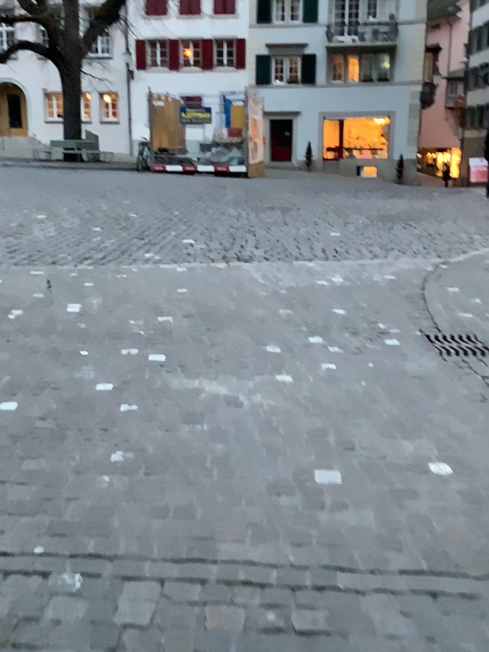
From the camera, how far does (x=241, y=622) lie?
1.99 metres

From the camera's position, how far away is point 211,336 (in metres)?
4.64

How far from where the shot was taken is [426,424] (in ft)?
11.2

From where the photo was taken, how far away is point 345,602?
208 cm

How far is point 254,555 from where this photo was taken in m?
2.30

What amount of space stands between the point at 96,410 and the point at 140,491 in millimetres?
826

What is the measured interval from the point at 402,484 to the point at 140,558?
3.56ft

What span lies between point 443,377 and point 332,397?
78cm

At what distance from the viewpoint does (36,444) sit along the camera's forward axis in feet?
9.94

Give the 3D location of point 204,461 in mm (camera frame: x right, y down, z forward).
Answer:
(-164, 551, 2946)

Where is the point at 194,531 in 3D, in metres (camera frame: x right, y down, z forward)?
(-0.17, 0.69, 2.42)

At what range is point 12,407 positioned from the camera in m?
3.41

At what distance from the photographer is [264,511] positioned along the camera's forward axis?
2569mm

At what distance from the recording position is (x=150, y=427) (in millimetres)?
3253

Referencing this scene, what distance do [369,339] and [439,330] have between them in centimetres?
56

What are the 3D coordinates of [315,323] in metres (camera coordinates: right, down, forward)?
(0.49, -0.02, 5.00)
